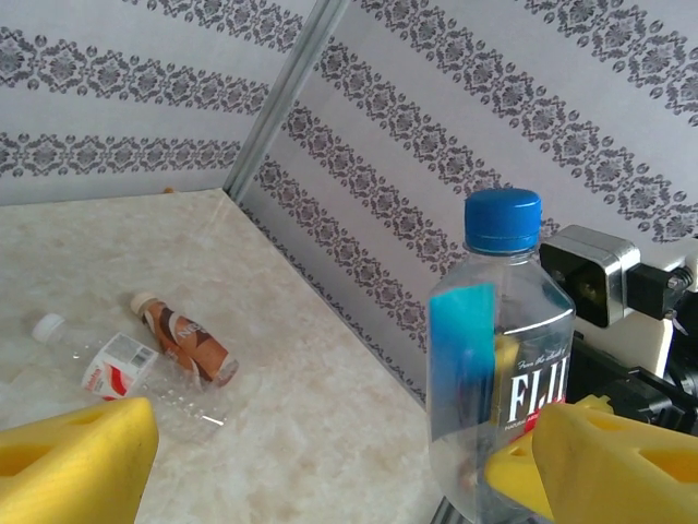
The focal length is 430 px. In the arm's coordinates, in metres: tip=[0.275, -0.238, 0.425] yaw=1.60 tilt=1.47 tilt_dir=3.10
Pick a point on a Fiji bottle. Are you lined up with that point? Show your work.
Fiji bottle: at (502, 361)
Going straight down, the gripper lands: below the image
Error right in the image ≈ 0.086 m
Error up in the image ≈ 0.073 m
Image right, in the arm's axes = (cos(yaw), sin(yaw)) = (cos(1.60), sin(1.60)) = (-0.029, 1.000)
Image up, in the arm's axes = (-sin(yaw), cos(yaw)) = (-1.000, -0.029)
Move = error right * image right + error up * image up = 0.086 * (-0.029, 1.000) + 0.073 * (-1.000, -0.029) = (-0.075, 0.084) m
Target = tip + move = (0.275, -0.238) + (-0.075, 0.084) = (0.200, -0.154) m
Distance to move = sqrt((-0.075)^2 + 0.084^2) = 0.113 m
Lined up (within 0.02 m)? 0.113 >= 0.02, so no
